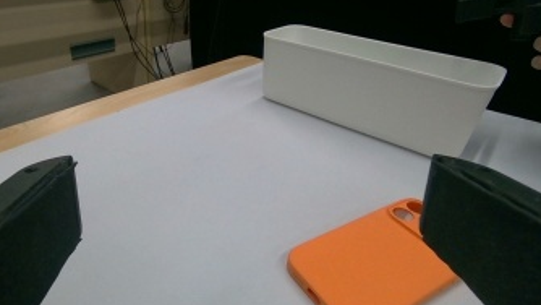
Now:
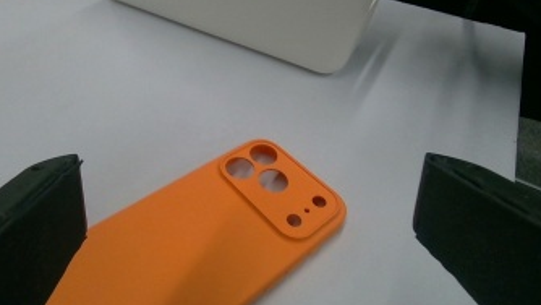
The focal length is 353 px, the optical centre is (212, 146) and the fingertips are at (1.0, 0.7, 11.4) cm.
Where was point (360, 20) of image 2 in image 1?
[473, 123]
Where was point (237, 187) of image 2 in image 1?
[407, 226]
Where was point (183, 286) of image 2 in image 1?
[386, 279]
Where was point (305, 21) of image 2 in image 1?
[429, 122]
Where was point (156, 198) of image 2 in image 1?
[352, 226]
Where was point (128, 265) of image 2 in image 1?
[345, 262]
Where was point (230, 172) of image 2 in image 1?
[398, 216]
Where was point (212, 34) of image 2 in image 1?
[350, 128]
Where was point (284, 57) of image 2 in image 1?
[409, 146]
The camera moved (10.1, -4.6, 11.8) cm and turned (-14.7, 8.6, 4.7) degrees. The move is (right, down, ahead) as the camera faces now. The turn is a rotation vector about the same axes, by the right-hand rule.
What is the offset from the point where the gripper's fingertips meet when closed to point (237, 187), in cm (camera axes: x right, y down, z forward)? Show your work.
Same point in image 1: (407, 226)
Lens distortion: small
Without the rotation = (407, 226) rotated by (14.7, -8.6, -4.7) degrees = (342, 119)
Disparity in x = 342 - 237 = 105 px
Pixels from centre = 342 - 212 = 130 px
Depth = (focal length × move right - pixels from centre × move ahead) / disparity = (353 × 10.1 - 130 × 11.8) / 105 = (3565.3 - 1534) / 105 = 2031.3 / 105 = 19.3 cm
Right of the camera = (x - centre x) × depth / focal length = (237 - 212) × 19.3 / 353 = 1.4 cm
Down from the camera = (y - centre y) × depth / focal length = (187 - 146) × 19.3 / 353 = 2.2 cm
Offset = (right, down, depth) - fingertips = (1.4, 2.2, 19.3) - (1.0, 0.7, 11.4) = (0.4, 1.5, 7.9) cm
Between the fingers? no
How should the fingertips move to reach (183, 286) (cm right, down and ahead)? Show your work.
Same point in image 1: (386, 279)
Lens distortion: small
Without the rotation = (386, 279) rotated by (14.7, -8.6, -4.7) degrees = (322, 167)
Disparity in x = 322 - 183 = 139 px
Pixels from centre = 322 - 212 = 110 px
Depth = (focal length × move right - pixels from centre × move ahead) / disparity = (353 × 10.1 - 110 × 11.8) / 139 = (3565.3 - 1298) / 139 = 2267.3 / 139 = 16.3 cm
Right of the camera = (x - centre x) × depth / focal length = (183 - 212) × 16.3 / 353 = -1.3 cm
Down from the camera = (y - centre y) × depth / focal length = (286 - 146) × 16.3 / 353 = 6.5 cm
Offset = (right, down, depth) - fingertips = (-1.3, 6.5, 16.3) - (1.0, 0.7, 11.4) = (-2.3, 5.8, 4.9) cm
Between the fingers? no
